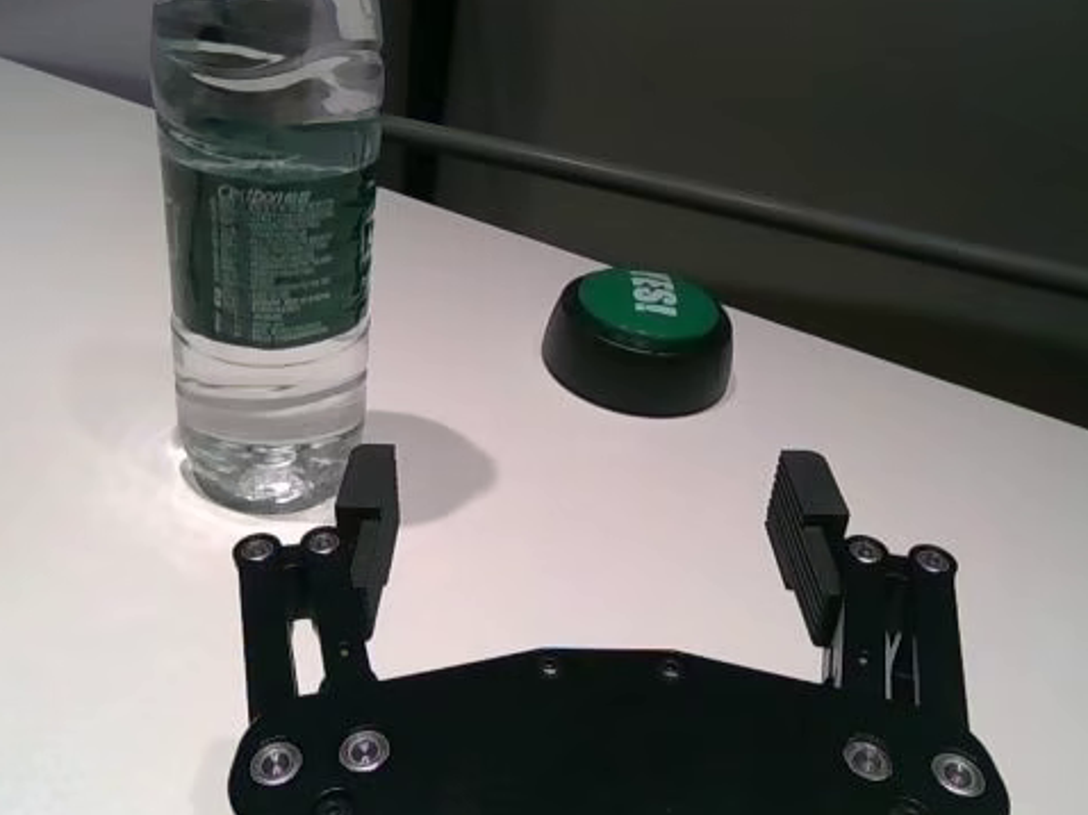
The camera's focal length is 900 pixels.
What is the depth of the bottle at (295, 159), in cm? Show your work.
Real size ≈ 5.5 cm
Endpoints: (162, 159), (374, 159)
Apparent size = 374 − 162 = 212 px
Distance = focal length × real size ÷ apparent size = 900 × 5.5 ÷ 212 = 23.3 cm
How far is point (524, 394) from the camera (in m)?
0.38
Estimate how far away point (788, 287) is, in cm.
90.4
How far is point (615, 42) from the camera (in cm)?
84.4
